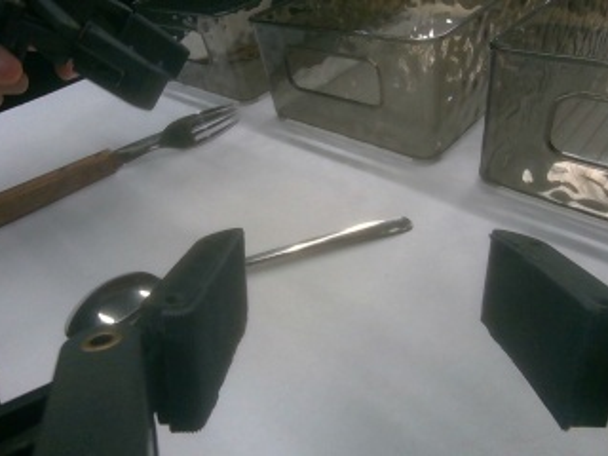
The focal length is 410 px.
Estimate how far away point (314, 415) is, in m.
0.156
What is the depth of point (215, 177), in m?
0.288
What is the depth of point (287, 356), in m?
0.176
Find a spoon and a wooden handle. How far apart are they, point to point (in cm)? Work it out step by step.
Spoon: at (111, 303), depth ≈ 20.7 cm
Wooden handle: at (2, 208), depth ≈ 28.3 cm
Difference across the image ≈ 12.6 cm
Depth difference = 28.3 − 20.7 = 7.6 cm
Straight-line distance = √(difference across the image² + depth difference²) = √(12.6² + 7.6²) = 14.7 cm
